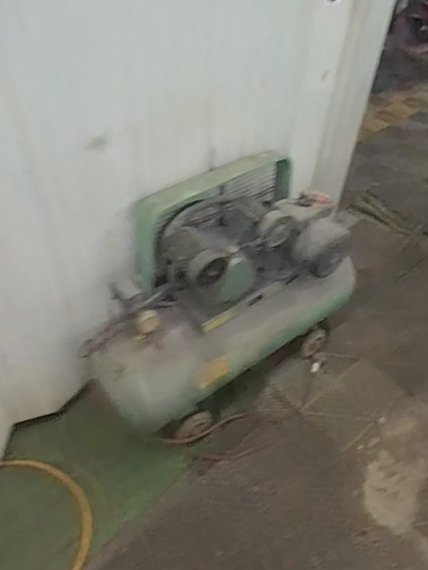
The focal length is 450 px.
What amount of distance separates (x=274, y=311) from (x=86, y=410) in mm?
721

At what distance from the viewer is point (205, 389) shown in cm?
138.3

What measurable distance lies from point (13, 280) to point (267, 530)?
3.299ft

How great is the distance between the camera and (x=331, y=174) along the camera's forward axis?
6.347 ft

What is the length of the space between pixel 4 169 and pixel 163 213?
0.569 meters

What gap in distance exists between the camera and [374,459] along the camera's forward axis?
1.557m

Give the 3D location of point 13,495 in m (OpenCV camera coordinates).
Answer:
(-0.625, 0.657, 1.419)

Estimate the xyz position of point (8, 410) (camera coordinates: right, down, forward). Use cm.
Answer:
(-65.2, 39.9, 144.3)

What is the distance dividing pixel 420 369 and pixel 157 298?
1143mm

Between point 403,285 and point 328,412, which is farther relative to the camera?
point 403,285

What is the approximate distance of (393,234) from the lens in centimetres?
235.4

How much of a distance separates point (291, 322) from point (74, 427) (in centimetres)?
80.7

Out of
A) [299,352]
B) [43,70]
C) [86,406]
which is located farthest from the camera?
[299,352]

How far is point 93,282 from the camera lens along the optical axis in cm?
136.7

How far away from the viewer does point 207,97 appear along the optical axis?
1.390m

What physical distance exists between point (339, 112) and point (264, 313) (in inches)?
34.48

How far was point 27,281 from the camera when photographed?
0.999 m

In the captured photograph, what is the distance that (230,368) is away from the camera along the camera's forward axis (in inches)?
55.92

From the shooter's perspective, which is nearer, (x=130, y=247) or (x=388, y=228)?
(x=130, y=247)

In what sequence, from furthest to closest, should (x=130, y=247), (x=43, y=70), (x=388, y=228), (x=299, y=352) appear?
(x=388, y=228)
(x=299, y=352)
(x=130, y=247)
(x=43, y=70)

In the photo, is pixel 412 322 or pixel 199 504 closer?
pixel 199 504

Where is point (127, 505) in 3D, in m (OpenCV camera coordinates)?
(-0.271, 0.692, 1.429)

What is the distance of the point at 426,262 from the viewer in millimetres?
2238
